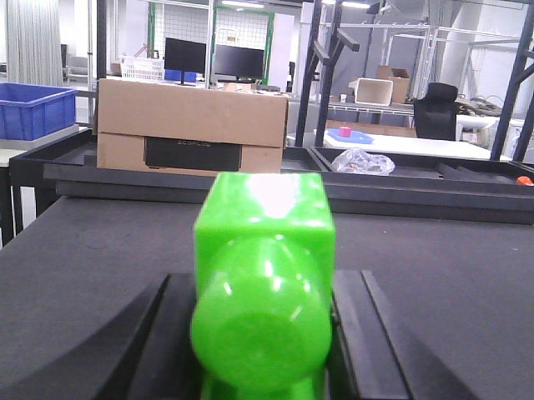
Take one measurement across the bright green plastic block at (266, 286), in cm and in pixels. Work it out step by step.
Actual size ≈ 3.0 cm
Endpoints: (195, 284), (331, 288)
Apparent size = √((331 - 195)² + (288 - 284)²) = 136 px
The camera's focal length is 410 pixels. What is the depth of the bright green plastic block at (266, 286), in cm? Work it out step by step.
Depth = focal length × actual size / apparent size = 410 × 3.0 / 136 = 9.0 cm
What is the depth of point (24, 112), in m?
1.463
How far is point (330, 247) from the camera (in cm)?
9.5
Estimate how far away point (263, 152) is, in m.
1.031
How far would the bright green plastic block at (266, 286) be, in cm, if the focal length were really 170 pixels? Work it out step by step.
Depth = focal length × actual size / apparent size = 170 × 3.0 / 136 = 3.8 cm
